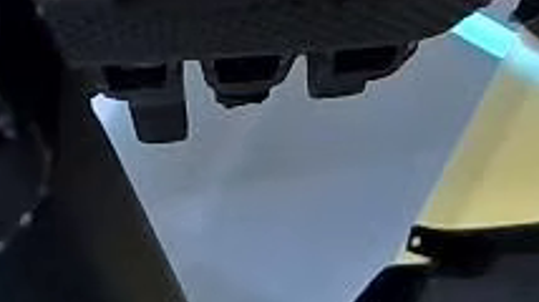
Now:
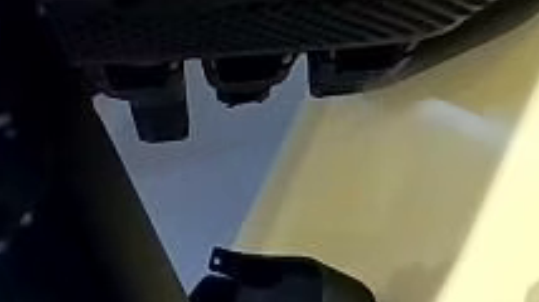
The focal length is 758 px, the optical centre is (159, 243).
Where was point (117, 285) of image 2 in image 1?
on the gripper
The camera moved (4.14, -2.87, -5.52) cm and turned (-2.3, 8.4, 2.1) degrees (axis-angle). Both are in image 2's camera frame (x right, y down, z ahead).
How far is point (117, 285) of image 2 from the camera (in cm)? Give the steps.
Same point in image 1: it moves with the camera, so can't triangulate
Estimated depth ~ 6.9 cm
